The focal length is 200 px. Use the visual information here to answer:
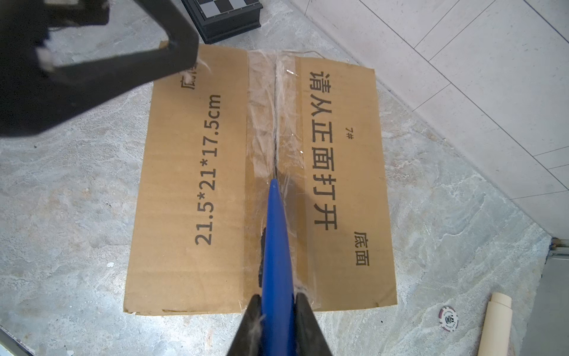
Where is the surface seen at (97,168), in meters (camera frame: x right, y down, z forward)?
(-0.280, -0.037, 0.317)

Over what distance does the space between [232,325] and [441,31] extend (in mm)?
583

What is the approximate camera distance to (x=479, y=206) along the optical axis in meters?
0.440

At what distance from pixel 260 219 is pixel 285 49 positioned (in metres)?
0.402

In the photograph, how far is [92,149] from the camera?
32.0 centimetres

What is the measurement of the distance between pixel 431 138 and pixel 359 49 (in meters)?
0.249

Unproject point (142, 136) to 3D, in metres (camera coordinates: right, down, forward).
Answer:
(-0.223, -0.089, 0.337)

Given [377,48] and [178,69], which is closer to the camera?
[178,69]

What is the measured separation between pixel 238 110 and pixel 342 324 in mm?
356

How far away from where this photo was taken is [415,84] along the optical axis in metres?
0.436

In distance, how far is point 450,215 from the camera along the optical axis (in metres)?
0.421

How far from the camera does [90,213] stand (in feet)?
0.997

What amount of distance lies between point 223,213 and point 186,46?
0.099 meters

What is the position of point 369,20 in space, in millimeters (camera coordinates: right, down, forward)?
(194, -326, 404)

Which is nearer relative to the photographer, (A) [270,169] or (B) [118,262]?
(A) [270,169]

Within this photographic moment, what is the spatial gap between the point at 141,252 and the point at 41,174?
309 mm

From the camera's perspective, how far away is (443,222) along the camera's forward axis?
41.5 cm

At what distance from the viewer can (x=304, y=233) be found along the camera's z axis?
6.26 inches

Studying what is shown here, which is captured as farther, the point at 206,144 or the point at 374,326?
the point at 374,326

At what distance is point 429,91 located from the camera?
1.408 feet

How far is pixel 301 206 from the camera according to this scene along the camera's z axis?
0.162 m

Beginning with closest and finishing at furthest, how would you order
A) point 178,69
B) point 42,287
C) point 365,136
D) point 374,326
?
point 178,69 < point 365,136 < point 42,287 < point 374,326

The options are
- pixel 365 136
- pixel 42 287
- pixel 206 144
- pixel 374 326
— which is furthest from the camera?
pixel 374 326
